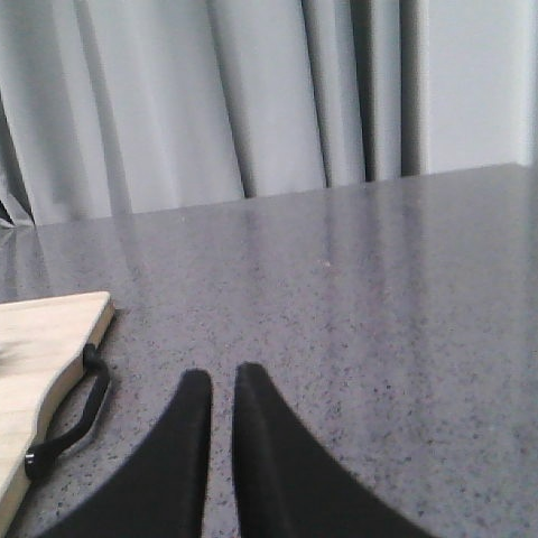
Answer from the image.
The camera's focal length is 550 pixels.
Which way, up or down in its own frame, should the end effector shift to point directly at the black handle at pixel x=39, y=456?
It's down.
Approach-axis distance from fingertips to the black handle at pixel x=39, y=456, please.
11.5 centimeters forward.
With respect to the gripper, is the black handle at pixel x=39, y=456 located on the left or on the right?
That's left.
